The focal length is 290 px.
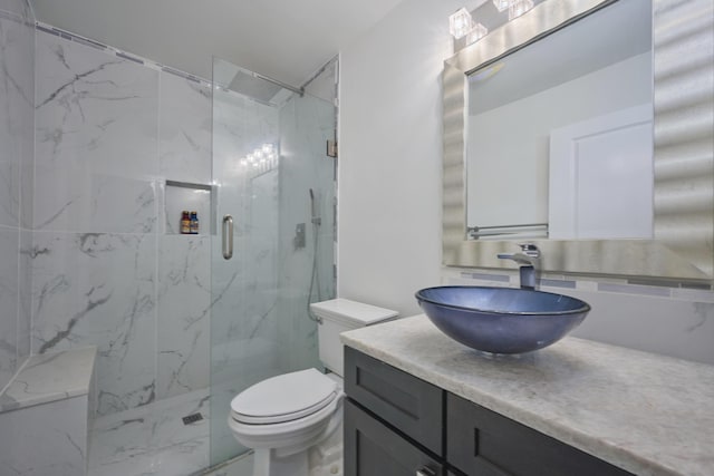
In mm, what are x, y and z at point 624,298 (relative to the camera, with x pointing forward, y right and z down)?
(832, 754, 170)

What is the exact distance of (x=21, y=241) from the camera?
62.4 inches

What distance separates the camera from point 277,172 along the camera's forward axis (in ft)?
6.77

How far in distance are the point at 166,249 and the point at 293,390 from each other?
1.52m

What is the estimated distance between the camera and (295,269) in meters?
2.09

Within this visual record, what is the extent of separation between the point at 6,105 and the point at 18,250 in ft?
2.37

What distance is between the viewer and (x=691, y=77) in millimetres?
734

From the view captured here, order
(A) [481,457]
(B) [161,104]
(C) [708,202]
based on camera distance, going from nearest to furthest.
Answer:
(A) [481,457] → (C) [708,202] → (B) [161,104]

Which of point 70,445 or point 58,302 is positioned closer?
point 70,445

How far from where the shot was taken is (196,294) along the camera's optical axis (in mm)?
2291

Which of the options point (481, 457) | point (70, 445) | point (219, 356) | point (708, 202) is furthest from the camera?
point (219, 356)

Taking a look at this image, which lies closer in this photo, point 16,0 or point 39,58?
point 16,0

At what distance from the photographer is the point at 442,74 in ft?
4.34

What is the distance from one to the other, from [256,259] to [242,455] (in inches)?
44.5

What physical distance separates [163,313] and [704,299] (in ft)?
8.88

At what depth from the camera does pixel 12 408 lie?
1199 millimetres

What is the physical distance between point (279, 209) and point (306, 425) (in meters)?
1.35

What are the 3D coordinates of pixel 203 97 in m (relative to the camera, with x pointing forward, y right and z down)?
(2.37, -1.23, -1.13)

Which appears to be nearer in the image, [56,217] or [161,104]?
[56,217]

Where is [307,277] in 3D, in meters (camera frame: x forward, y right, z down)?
(2.07, -0.35, 0.27)

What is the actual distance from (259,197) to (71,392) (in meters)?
1.32

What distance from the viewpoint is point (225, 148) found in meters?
1.87

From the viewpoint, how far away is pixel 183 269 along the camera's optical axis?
2.24 metres
